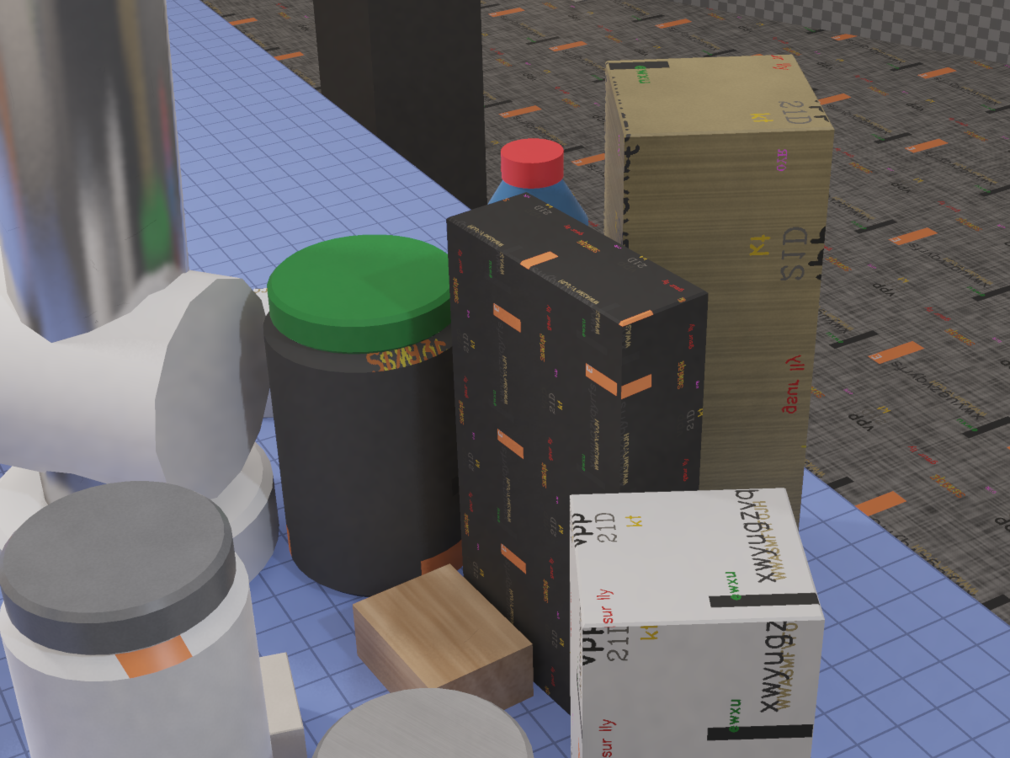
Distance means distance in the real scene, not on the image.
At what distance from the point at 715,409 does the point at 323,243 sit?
0.177 m

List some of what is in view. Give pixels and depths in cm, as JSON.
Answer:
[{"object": "box", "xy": [561, 400], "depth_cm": 52.8}, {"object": "jar", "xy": [365, 410], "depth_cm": 60.6}]

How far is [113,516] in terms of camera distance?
461 millimetres

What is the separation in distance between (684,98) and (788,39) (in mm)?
2831

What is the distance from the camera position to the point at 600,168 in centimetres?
273.3

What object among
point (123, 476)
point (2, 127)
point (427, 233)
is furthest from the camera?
point (427, 233)

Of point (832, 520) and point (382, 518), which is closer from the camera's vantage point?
point (382, 518)

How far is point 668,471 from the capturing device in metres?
0.527

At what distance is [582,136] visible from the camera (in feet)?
9.373

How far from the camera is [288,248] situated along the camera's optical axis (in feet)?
3.105

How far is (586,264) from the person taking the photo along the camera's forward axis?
1.701 feet

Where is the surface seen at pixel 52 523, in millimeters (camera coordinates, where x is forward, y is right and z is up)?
(459, -132, -42)

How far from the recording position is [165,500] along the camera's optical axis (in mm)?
467

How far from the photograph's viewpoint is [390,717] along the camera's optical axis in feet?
1.524

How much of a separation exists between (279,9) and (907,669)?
3.125m

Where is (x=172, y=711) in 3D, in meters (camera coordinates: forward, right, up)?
(0.441, -0.093, -0.093)

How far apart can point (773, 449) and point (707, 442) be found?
0.026 meters

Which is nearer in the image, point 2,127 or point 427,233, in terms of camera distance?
point 2,127
